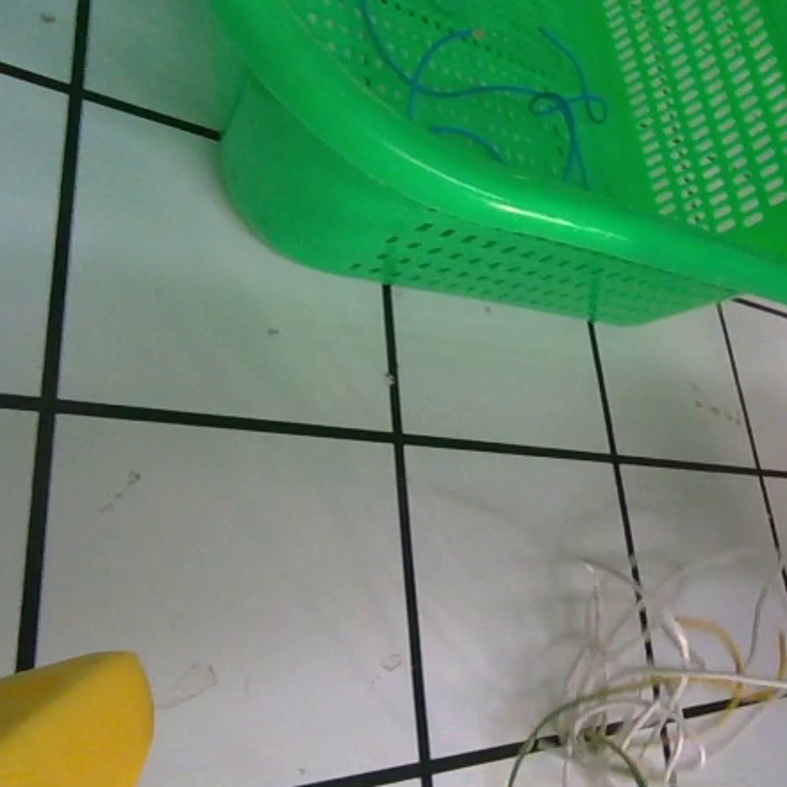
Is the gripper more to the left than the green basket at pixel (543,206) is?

yes

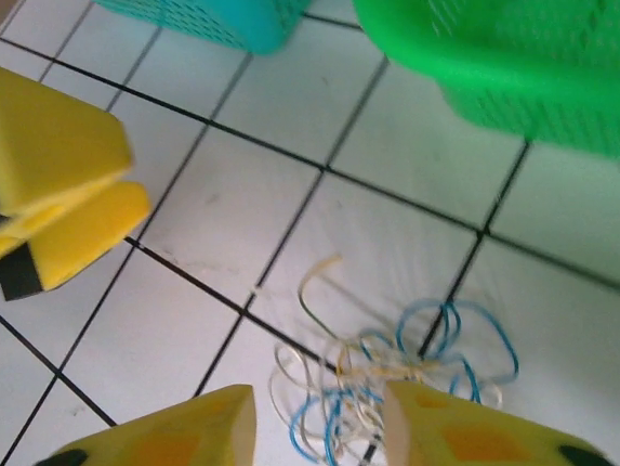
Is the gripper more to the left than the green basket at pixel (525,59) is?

yes

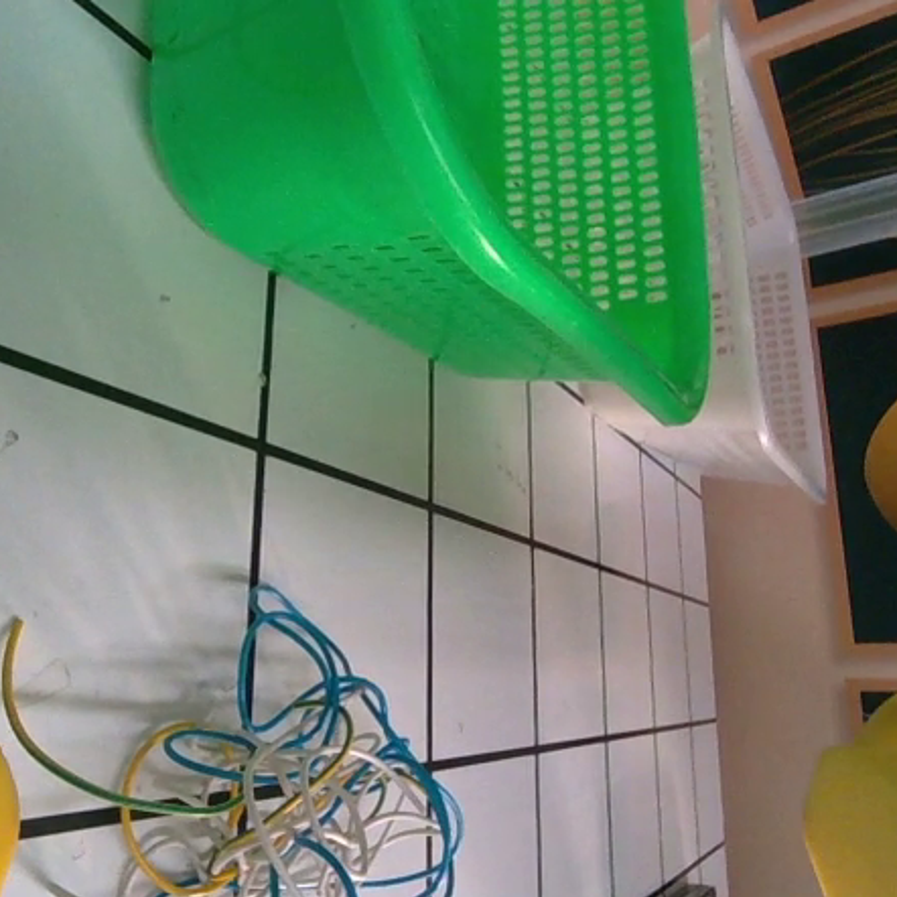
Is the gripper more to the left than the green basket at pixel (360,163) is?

no

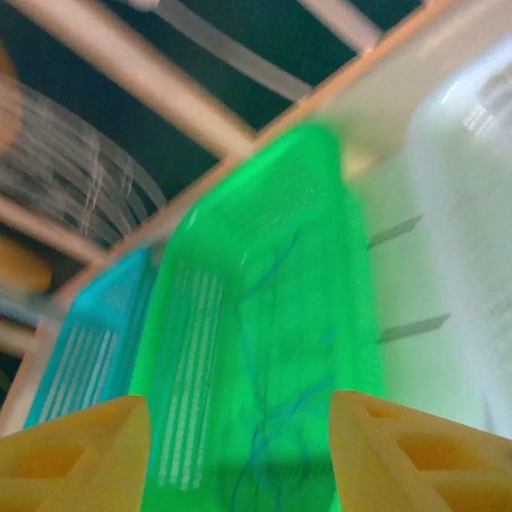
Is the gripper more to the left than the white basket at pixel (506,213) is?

yes

